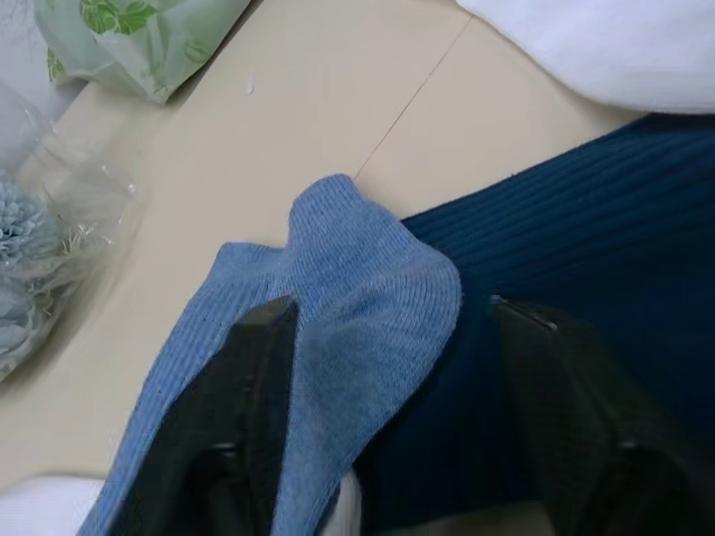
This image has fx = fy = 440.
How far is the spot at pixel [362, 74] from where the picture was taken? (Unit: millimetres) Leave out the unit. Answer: 189
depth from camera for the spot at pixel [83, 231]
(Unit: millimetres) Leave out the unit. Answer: 241
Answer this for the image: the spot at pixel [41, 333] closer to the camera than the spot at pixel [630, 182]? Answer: No
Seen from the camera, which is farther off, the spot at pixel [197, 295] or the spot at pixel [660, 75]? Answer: spot at pixel [197, 295]
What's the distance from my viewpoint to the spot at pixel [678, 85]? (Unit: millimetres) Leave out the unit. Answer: 96
